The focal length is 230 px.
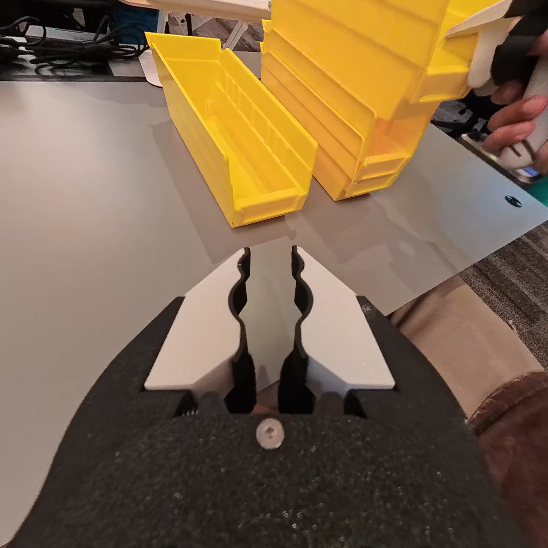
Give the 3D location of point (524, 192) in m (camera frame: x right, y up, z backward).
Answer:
(0.538, 0.176, -0.494)

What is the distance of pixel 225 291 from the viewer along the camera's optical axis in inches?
3.83

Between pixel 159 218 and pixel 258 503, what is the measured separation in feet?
0.975

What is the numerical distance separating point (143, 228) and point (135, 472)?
10.75 inches

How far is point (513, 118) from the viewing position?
20.8 centimetres

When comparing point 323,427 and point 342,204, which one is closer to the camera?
point 323,427

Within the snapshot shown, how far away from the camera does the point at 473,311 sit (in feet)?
1.106

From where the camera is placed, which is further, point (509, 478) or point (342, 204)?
point (342, 204)

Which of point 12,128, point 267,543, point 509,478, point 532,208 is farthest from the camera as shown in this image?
point 532,208

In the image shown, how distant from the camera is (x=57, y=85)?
1.255 feet

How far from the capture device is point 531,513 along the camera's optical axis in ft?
0.660

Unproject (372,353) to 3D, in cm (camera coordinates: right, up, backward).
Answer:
(3.1, -2.5, -7.2)

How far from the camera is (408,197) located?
40.4 cm

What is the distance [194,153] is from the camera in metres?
0.319

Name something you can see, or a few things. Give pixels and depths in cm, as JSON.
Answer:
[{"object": "single yellow bin", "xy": [237, 141], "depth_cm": 37.6}, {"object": "grey table", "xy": [89, 208], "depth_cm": 26.9}]

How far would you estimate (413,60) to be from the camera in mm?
206

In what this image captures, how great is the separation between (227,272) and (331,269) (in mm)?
203

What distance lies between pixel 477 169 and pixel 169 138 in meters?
0.634
